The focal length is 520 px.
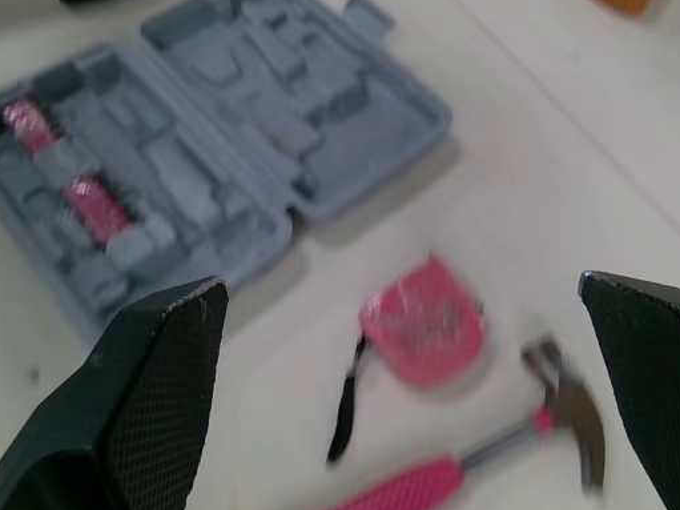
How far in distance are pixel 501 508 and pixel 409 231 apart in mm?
151

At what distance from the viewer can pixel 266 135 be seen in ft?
1.060

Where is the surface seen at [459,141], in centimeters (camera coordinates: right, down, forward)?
(7.8, -7.4, 33.8)

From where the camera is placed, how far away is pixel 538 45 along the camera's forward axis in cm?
38.4

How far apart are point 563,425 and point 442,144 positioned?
0.597 feet

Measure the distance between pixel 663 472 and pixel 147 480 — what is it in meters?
0.073

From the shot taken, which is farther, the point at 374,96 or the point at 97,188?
the point at 374,96

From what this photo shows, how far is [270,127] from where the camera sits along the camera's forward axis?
0.324 m

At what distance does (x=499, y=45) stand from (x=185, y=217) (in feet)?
0.850

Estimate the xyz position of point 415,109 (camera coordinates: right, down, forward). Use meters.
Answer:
(0.050, -0.095, 0.340)

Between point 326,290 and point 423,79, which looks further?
point 423,79

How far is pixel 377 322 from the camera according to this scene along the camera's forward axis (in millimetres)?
272

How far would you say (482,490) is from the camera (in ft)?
0.798

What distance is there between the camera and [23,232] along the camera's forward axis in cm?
28.2

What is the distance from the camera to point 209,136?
1.051ft

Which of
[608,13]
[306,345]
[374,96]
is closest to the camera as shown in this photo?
[306,345]

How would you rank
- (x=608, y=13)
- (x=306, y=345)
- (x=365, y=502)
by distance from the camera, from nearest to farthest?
(x=365, y=502) → (x=306, y=345) → (x=608, y=13)

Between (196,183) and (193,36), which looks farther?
(193,36)

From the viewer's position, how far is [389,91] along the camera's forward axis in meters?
0.348

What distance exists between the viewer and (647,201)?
324mm

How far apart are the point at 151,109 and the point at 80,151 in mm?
50

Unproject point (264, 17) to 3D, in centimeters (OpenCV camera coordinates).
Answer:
(-5.4, -16.9, 37.3)

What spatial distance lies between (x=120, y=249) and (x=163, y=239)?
0.022 meters
